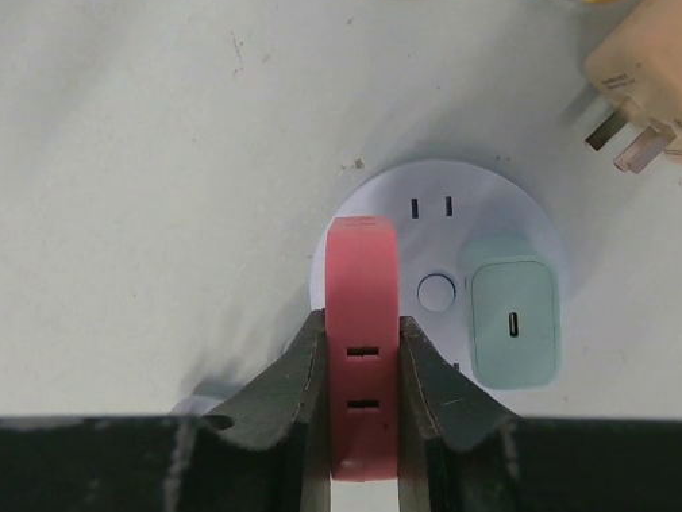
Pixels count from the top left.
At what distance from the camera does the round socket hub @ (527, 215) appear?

About 19.1 centimeters.

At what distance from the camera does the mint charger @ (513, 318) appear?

About 15.7 centimeters.

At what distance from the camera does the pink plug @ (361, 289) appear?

About 11.6 centimeters.

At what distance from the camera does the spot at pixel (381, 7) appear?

About 21.2 centimeters.

